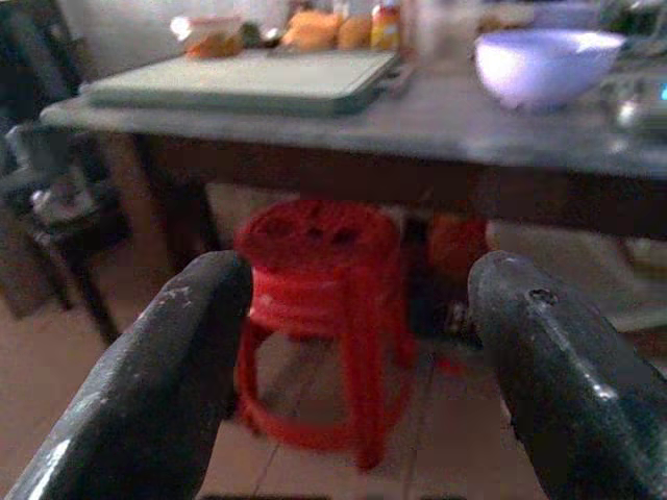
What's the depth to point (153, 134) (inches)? ~18.8 in
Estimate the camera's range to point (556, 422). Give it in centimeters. ~6.4 cm
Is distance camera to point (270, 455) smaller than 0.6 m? No
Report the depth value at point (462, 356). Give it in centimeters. ~101.6 cm
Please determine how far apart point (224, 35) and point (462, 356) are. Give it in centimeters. ~83.9 cm
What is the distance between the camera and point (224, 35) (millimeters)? ~642 mm
